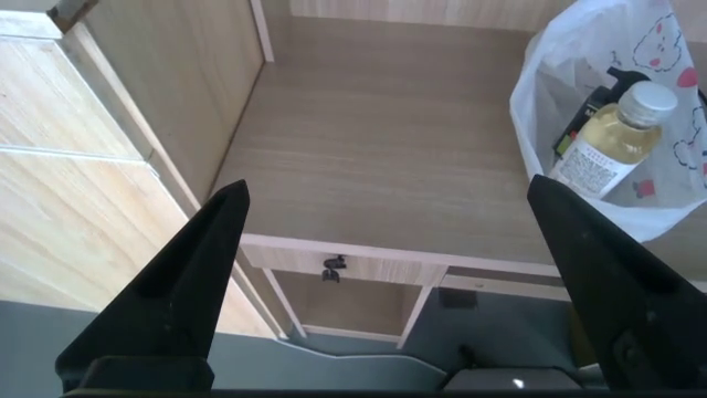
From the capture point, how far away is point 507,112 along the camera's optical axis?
55.0cm

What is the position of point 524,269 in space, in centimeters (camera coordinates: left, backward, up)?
(-19.9, -42.4, -7.0)

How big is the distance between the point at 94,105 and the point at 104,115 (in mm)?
11

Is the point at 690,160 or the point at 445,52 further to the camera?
the point at 445,52

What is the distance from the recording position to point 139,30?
1.024ft

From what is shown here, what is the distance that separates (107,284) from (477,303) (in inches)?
37.09

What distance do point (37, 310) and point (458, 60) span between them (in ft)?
4.42

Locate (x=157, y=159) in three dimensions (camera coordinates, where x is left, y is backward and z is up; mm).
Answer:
(193, -368, 48)

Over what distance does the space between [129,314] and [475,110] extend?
1.816 ft

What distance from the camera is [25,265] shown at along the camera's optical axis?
674 mm

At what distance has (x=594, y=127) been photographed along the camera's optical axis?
35.5 centimetres

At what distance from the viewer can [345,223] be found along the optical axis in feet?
1.45

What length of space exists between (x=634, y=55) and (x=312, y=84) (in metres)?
0.45

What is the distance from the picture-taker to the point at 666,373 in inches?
2.92

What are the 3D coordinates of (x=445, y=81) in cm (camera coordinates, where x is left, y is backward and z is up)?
(-15.1, -58.7, 20.1)

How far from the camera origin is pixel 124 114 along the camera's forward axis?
31.8cm

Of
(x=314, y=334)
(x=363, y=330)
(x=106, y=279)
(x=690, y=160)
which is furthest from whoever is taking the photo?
(x=314, y=334)

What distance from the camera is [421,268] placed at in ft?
1.64

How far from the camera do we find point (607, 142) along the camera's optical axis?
34.7 centimetres

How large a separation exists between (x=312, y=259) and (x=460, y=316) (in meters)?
0.73

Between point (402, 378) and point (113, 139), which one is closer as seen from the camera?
point (113, 139)

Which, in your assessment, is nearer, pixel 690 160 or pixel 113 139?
pixel 113 139

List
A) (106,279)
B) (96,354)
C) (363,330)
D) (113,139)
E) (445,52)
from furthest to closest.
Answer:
1. (363,330)
2. (106,279)
3. (445,52)
4. (113,139)
5. (96,354)
